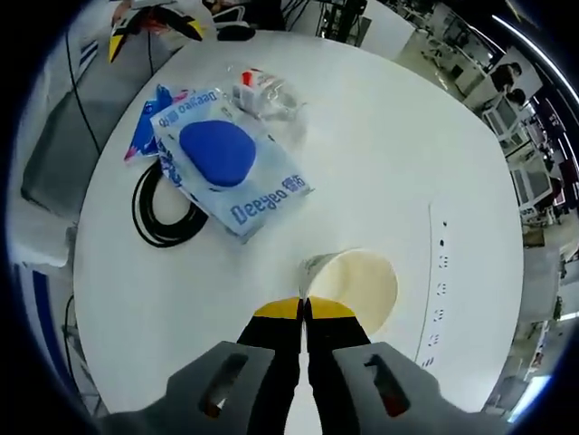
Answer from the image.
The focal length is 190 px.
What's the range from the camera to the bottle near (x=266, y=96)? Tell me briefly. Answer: From the lens, the bottle near (x=266, y=96) is about 19.8 centimetres away.
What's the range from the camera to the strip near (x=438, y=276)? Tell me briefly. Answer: From the lens, the strip near (x=438, y=276) is about 22.1 centimetres away.
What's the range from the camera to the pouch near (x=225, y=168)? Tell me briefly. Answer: From the lens, the pouch near (x=225, y=168) is about 17.5 centimetres away.
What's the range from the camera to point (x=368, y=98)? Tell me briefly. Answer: From the lens, point (x=368, y=98) is about 29.9 centimetres away.
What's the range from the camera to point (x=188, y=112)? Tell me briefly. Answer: From the lens, point (x=188, y=112) is about 19.7 centimetres away.
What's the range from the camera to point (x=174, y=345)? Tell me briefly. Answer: From the lens, point (x=174, y=345) is about 14.6 centimetres away.
